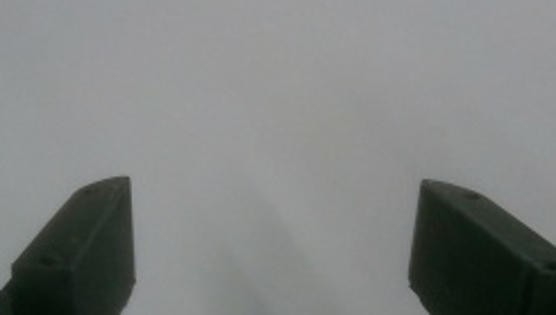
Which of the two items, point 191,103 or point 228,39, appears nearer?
point 191,103

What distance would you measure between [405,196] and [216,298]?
0.08 meters

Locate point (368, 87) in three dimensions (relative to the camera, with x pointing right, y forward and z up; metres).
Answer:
(0.039, 0.222, 0.030)

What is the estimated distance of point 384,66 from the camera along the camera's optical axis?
0.23 meters

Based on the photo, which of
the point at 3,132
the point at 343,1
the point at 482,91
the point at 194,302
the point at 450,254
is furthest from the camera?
the point at 343,1

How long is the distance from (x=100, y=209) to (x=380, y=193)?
0.13 meters

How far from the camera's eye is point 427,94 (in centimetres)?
22.1

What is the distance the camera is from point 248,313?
167mm

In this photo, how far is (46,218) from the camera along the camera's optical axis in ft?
0.59

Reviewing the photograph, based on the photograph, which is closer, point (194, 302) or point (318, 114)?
point (194, 302)

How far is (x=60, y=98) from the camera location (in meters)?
0.21

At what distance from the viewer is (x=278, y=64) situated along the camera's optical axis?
0.23 metres

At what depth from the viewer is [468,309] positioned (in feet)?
0.28

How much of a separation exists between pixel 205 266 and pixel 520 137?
0.14 metres

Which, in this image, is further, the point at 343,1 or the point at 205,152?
the point at 343,1

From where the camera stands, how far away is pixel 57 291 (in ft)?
0.21

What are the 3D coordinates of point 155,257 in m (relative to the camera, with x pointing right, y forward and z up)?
(-0.045, 0.175, -0.036)

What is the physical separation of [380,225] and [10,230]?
0.457 feet

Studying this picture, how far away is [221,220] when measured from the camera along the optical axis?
0.18 metres

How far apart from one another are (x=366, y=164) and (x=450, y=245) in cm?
11.1

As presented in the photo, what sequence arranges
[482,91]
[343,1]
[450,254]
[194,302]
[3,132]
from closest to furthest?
1. [450,254]
2. [194,302]
3. [3,132]
4. [482,91]
5. [343,1]

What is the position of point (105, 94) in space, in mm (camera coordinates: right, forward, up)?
(-76, 212, 28)

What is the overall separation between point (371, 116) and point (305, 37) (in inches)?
2.04
